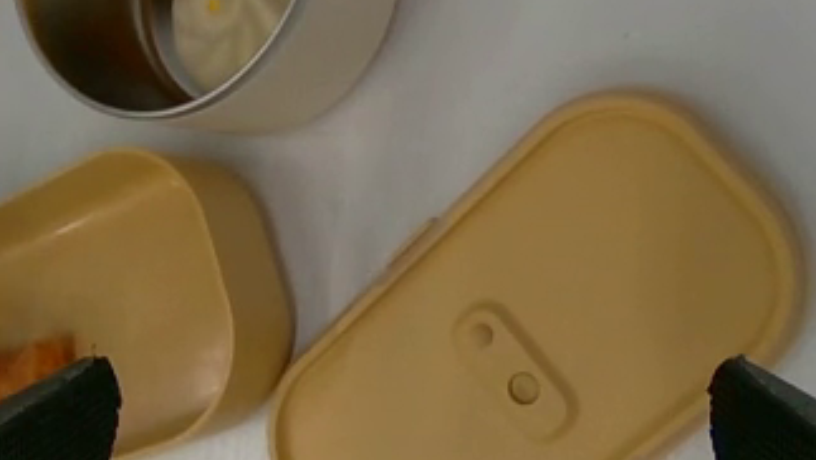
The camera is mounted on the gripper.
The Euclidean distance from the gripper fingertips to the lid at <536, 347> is 0.16 m.
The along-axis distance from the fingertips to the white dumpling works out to 0.18 m.
